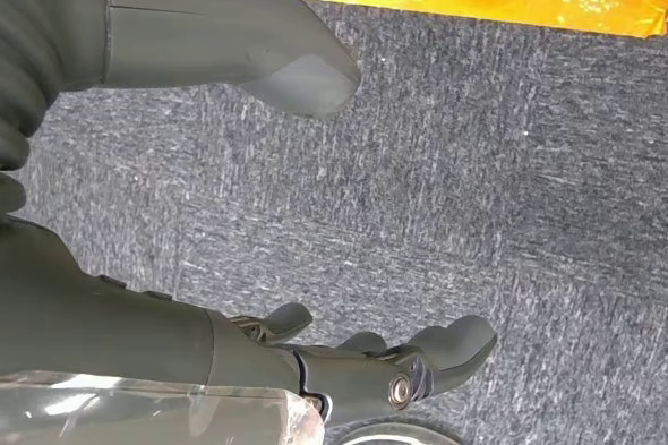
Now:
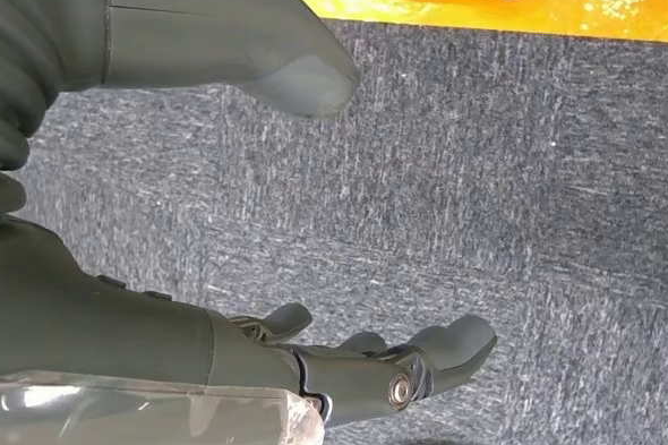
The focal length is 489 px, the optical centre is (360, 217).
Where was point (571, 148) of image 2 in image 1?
[543, 138]
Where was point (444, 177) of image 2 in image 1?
[419, 162]
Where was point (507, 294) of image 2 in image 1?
[476, 279]
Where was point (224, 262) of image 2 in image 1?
[201, 239]
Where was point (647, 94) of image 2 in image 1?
[617, 88]
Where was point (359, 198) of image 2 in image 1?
[335, 180]
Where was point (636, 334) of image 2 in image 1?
[597, 320]
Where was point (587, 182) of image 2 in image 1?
[556, 172]
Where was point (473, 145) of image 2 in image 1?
[449, 131]
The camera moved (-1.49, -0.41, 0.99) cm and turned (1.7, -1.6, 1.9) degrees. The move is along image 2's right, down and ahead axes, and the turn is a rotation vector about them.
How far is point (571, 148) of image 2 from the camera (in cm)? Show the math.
In image 1: (543, 138)
Lens distortion: small
With the camera's turn undone = (543, 138) rotated by (-1.7, 1.6, -1.9) degrees = (555, 146)
Parallax in x = 555 - 571 = -16 px
Pixels from centre = 555 - 360 = 195 px
Depth = (focal length * move right - pixels from centre * move ahead) / parallax = (489 * (-1.49) - 195 * 0.99) / (-16) = (-728.61 - 193.05) / (-16) = -921.66 / (-16) = 57.6 cm
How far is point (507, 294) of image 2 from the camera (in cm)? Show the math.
In image 1: (476, 279)
Lens distortion: small
With the camera's turn undone = (476, 279) rotated by (-1.7, 1.6, -1.9) degrees = (493, 290)
Parallax in x = 493 - 507 = -14 px
Pixels from centre = 493 - 360 = 133 px
Depth = (focal length * move right - pixels from centre * move ahead) / parallax = (489 * (-1.49) - 133 * 0.99) / (-14) = (-728.61 - 131.67) / (-14) = -860.28 / (-14) = 61.4 cm
